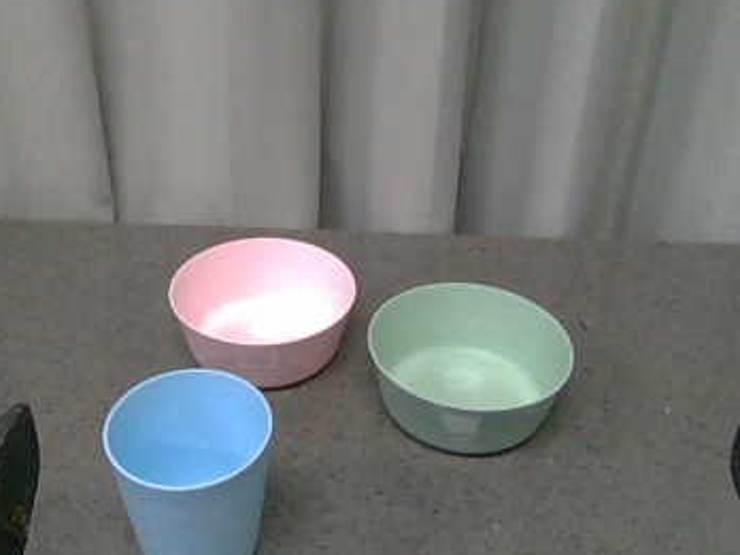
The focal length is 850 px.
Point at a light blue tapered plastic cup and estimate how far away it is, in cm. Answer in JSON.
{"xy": [186, 434], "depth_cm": 42.9}
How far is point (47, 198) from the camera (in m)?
0.71
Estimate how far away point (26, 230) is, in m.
0.70
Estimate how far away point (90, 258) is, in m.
0.66
